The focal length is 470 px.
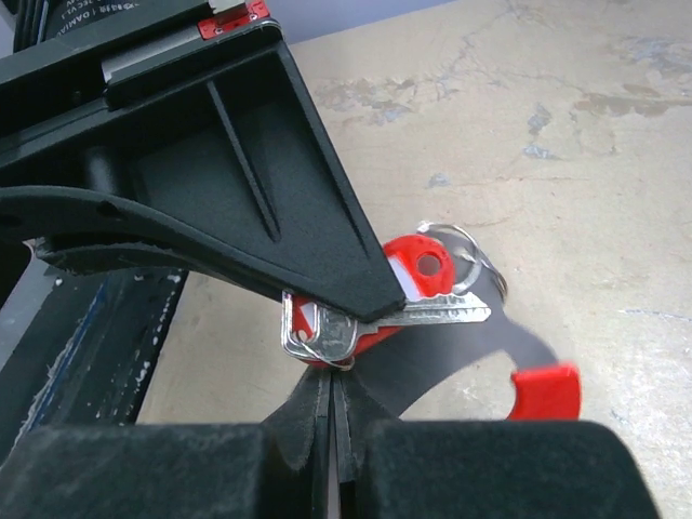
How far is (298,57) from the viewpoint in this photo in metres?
0.554

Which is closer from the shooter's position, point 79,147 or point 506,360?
point 79,147

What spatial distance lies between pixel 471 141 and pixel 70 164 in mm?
286

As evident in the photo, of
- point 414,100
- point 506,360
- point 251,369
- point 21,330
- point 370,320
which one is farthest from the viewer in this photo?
point 414,100

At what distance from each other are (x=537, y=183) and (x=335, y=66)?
0.964ft

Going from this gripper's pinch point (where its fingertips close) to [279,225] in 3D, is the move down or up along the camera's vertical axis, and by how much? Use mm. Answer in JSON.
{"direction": "up", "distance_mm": 37}

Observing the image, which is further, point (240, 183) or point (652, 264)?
point (652, 264)

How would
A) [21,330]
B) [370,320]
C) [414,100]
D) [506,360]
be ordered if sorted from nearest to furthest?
[370,320] < [506,360] < [21,330] < [414,100]

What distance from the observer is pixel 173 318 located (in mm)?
302

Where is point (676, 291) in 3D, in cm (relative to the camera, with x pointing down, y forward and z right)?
(1.5, 22.4, 15.8)

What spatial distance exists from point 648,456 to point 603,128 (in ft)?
0.744

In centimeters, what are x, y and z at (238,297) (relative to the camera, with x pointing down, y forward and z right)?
(2.5, 30.1, -6.9)

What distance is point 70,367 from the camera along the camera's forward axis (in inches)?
11.33

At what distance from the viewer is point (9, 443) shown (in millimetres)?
255

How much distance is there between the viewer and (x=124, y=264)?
0.158 meters

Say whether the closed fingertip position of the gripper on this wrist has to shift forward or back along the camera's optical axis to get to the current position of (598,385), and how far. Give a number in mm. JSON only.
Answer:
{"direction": "forward", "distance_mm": 56}

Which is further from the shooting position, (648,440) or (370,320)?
(648,440)

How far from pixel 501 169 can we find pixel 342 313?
240mm

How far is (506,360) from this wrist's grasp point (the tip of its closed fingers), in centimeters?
11.2

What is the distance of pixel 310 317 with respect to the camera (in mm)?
123

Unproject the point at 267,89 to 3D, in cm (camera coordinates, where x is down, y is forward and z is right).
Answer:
(-4.9, 13.5, -2.3)

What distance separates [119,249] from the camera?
0.147m

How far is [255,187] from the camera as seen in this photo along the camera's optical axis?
12.6cm

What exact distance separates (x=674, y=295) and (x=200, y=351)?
0.251 metres

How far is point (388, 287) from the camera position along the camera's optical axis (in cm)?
11.7

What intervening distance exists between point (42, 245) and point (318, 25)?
54.1 centimetres

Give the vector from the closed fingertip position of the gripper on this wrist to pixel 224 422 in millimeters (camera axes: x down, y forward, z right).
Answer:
(56, 93, -59)
